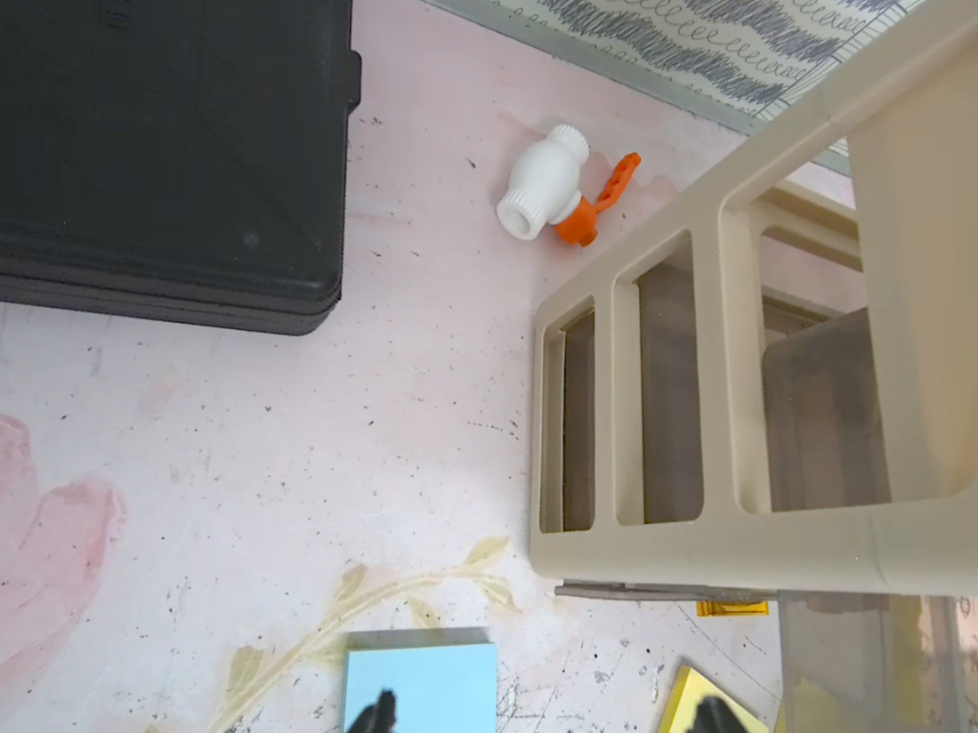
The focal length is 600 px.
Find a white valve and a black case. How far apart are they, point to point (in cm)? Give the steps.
White valve: pixel (541, 198), depth ≈ 37.3 cm
Black case: pixel (90, 147), depth ≈ 22.7 cm
Difference in the image plane ≈ 17.2 cm
Depth difference = 37.3 − 22.7 = 14.6 cm
Total distance = √(difference in the image plane² + depth difference²) = √(17.2² + 14.6²) = 22.6 cm
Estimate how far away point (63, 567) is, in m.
0.248
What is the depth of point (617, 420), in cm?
27.7
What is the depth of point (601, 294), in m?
0.307
